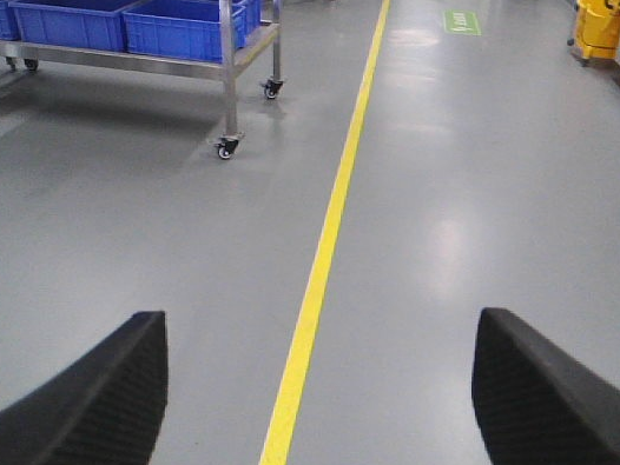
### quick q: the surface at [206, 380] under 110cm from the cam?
No.

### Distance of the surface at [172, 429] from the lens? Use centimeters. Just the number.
134.4

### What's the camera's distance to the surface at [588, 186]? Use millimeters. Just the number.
2375

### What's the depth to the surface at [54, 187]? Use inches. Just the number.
86.5

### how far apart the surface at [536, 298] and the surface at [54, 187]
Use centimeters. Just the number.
172.8

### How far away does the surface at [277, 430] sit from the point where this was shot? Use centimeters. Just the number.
134.9

